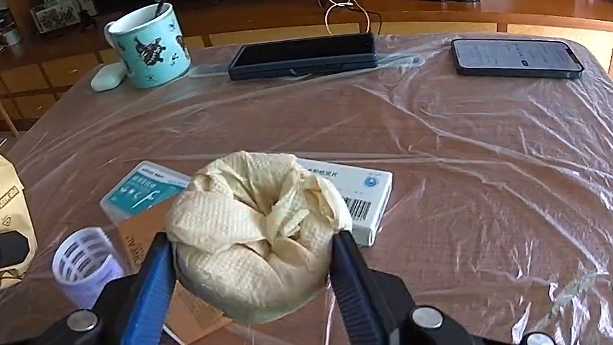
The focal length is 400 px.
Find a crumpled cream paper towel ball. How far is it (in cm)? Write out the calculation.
Location: (258, 231)
Opposite edges: (187, 186), (327, 282)
Span in the image = √((327 - 187)² + (282 - 186)²) = 170 px
Physical span ≈ 5.2 cm
Distance from the camera = focal length × physical span / span in the image = 400 × 5.2 / 170 = 12.2 cm
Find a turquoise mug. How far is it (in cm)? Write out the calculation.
Location: (151, 47)
Opposite edges: (119, 60), (181, 29)
Span in the image = √((181 - 119)² + (60 - 29)²) = 69 px
Physical span ≈ 8.3 cm
Distance from the camera = focal length × physical span / span in the image = 400 × 8.3 / 69 = 48.1 cm
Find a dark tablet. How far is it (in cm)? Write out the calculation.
Location: (304, 56)
Opposite edges: (228, 66), (376, 49)
Span in the image = √((376 - 228)² + (66 - 49)²) = 149 px
Physical span ≈ 15.8 cm
Distance from the camera = focal length × physical span / span in the image = 400 × 15.8 / 149 = 42.4 cm
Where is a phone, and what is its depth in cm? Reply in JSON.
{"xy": [518, 58], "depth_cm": 33.3}
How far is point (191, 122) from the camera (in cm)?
38.8
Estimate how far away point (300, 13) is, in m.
1.309
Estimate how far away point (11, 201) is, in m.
0.185
